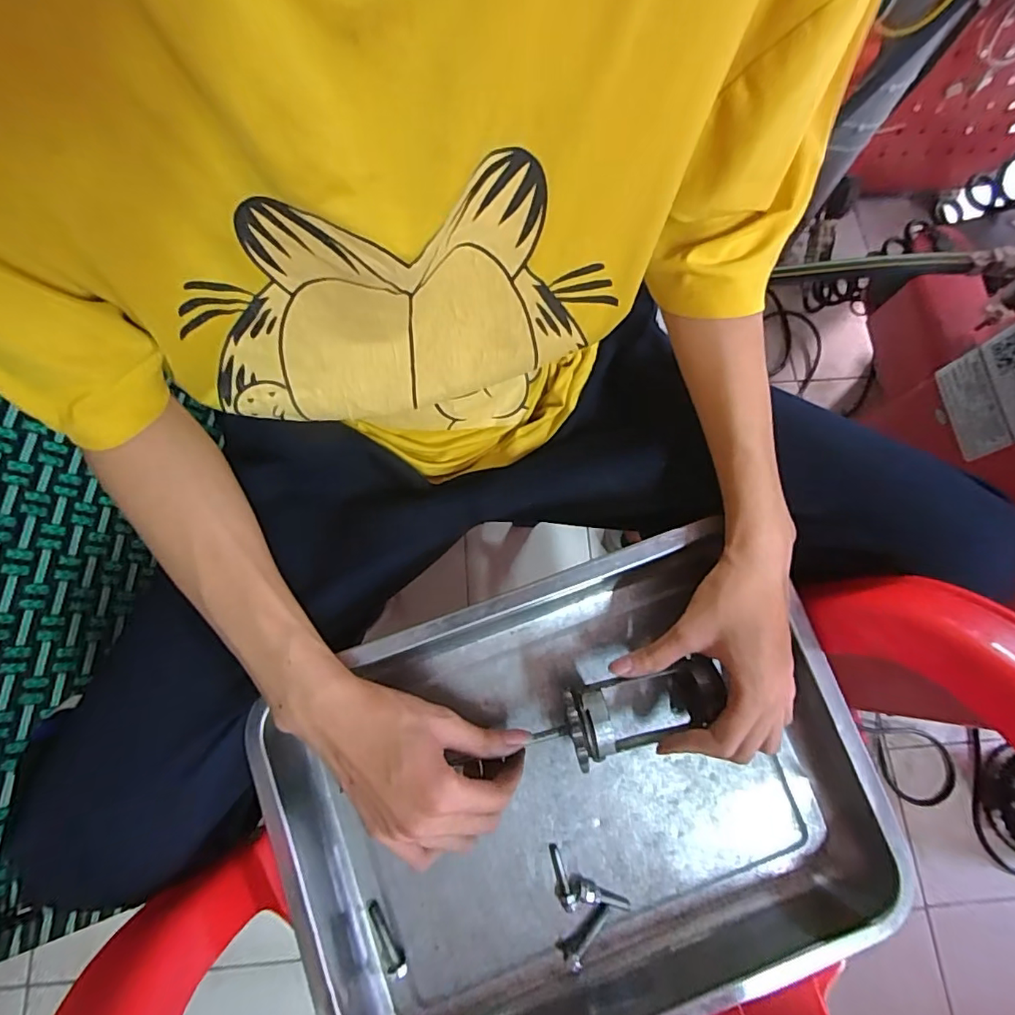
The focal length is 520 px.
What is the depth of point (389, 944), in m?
0.356
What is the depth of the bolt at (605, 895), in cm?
37.0
